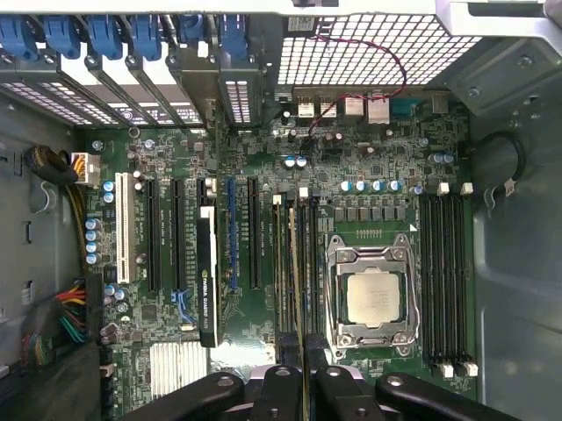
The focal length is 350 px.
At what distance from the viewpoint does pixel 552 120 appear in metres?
0.215

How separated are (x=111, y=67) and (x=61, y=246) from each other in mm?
147

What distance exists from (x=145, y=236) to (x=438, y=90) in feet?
0.850

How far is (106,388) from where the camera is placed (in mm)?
274

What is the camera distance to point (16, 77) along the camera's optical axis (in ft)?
0.590

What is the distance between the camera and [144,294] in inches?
11.09

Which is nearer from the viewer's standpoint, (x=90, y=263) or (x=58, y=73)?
(x=58, y=73)

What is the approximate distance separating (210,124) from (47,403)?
7.57 inches

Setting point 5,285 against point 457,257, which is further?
point 457,257

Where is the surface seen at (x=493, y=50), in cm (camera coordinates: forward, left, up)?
(19.5, -12.1, 9.4)

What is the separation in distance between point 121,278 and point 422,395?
23.3cm

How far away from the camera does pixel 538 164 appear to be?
228 millimetres

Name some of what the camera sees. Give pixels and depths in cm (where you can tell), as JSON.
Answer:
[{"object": "CPU socket", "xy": [369, 299], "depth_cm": 28.4}, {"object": "thin strip", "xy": [296, 279]}, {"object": "black card", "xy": [206, 273], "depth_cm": 21.6}]

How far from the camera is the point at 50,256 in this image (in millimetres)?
243

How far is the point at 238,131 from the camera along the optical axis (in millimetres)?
289

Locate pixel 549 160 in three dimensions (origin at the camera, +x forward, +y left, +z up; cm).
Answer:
(22.0, -17.2, 3.5)

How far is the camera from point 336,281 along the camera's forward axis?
0.936 ft

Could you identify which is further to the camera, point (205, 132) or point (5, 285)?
point (205, 132)
